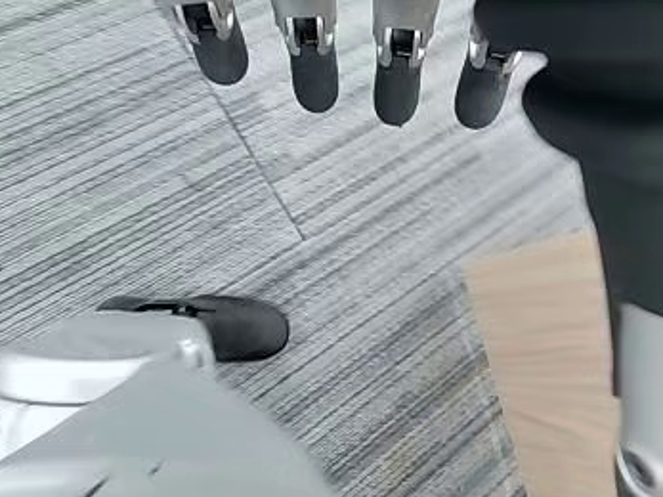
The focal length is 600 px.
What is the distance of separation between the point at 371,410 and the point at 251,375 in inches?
5.50

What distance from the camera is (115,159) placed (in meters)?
0.606

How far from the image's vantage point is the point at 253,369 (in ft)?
2.023

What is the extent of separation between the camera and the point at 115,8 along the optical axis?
63.0cm

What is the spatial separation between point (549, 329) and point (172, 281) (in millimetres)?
373

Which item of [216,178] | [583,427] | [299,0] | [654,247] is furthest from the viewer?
[216,178]

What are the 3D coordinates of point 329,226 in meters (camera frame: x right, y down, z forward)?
(-0.002, -0.025, 0.671)

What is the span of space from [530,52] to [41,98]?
0.621 meters

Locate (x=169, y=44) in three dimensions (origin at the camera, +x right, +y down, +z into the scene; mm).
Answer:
(-170, -214, 642)

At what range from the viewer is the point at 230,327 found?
22.55 inches

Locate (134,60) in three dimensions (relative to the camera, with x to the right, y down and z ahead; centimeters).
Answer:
(-20.2, -19.3, 62.8)

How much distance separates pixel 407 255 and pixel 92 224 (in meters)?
0.340

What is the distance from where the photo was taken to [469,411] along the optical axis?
0.691 m

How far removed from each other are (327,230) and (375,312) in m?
0.107

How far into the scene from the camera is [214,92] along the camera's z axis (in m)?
0.651

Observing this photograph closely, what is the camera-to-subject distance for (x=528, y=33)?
0.200 feet

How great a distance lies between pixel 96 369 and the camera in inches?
11.69

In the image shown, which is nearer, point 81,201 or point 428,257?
point 81,201

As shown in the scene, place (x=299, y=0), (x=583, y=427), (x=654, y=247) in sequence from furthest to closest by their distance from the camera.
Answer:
(x=583, y=427) → (x=299, y=0) → (x=654, y=247)

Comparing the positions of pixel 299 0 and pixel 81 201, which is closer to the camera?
pixel 299 0

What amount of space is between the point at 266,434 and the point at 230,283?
380mm

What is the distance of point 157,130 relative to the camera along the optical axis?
62.4cm

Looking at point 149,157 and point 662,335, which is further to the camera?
point 149,157
